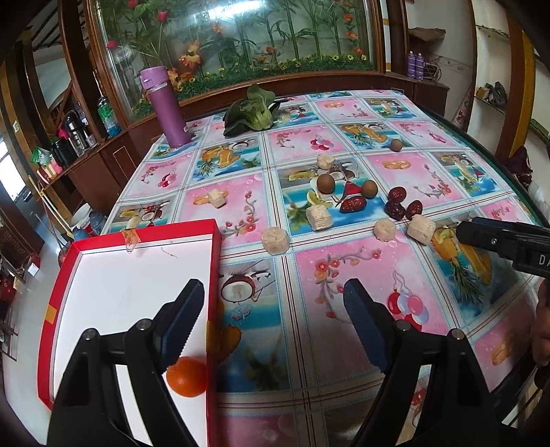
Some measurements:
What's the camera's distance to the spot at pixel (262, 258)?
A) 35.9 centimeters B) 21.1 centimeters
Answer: B
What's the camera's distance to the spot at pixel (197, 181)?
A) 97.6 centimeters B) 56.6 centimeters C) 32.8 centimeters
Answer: C
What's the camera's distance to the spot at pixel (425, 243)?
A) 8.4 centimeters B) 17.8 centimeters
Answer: B
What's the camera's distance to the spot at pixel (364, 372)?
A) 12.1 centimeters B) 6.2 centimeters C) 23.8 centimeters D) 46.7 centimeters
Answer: A
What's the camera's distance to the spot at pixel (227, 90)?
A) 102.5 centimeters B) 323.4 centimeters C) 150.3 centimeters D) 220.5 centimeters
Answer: A
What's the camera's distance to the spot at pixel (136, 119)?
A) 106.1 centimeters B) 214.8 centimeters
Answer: A
